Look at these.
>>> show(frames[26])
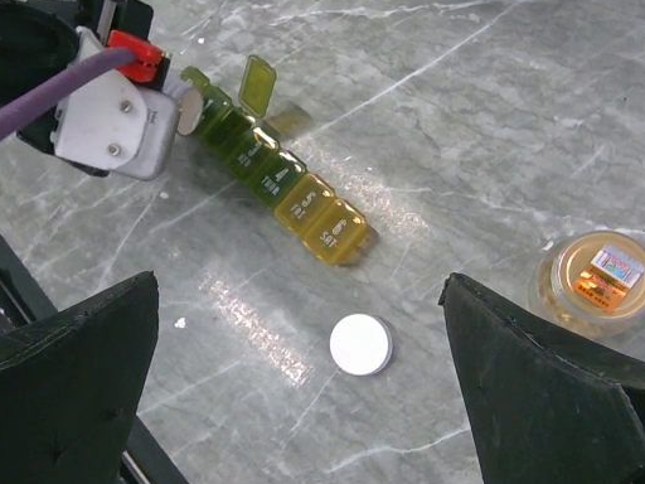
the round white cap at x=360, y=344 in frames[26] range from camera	32.2 centimeters
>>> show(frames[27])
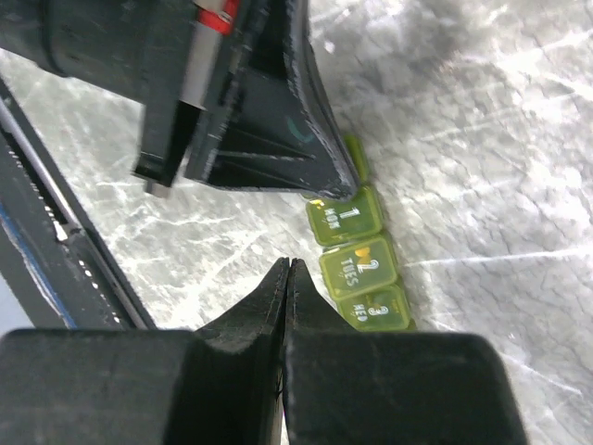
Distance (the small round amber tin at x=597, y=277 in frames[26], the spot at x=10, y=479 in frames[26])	21.6 centimeters
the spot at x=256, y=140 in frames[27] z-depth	16.0 centimeters
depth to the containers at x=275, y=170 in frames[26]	35.0 centimeters
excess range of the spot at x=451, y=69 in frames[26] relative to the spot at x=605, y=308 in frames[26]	14.2 centimeters
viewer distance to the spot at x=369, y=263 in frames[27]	20.2 centimeters
